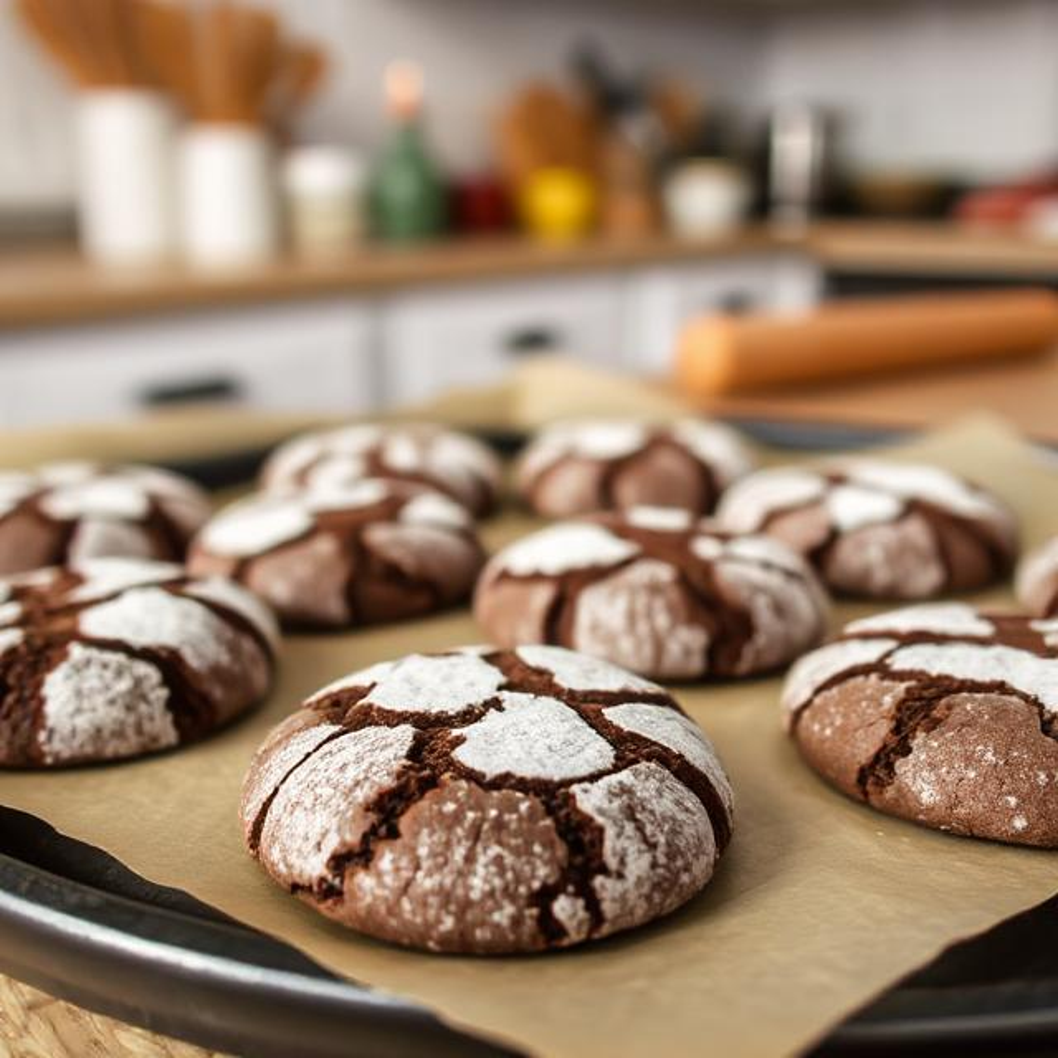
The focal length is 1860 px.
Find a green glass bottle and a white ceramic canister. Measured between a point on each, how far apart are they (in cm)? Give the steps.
Green glass bottle: at (405, 167), depth ≈ 202.5 cm
White ceramic canister: at (124, 176), depth ≈ 184.3 cm
Gap in the image plane ≈ 26.9 cm
Depth gap = 202.5 - 184.3 = 18.2 cm
Straight-line distance = sqrt(gap in the image plane^2 + depth gap^2) = sqrt(26.9^2 + 18.2^2) = 32.5 cm
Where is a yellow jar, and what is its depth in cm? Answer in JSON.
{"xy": [557, 204], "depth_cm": 212.2}
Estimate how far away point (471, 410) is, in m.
1.406
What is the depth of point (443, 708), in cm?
96.4
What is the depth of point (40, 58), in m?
1.855
